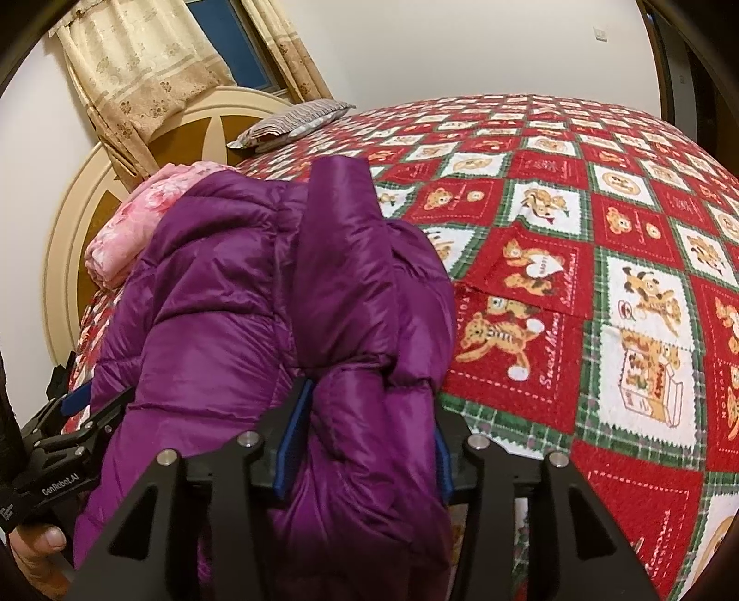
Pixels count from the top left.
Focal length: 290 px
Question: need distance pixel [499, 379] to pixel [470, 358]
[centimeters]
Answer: 2.0

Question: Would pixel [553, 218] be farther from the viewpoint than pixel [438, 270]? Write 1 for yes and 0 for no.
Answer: 1

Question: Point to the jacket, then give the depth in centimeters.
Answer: [221, 301], 12.8 cm

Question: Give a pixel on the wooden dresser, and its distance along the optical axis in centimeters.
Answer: Wooden dresser not found

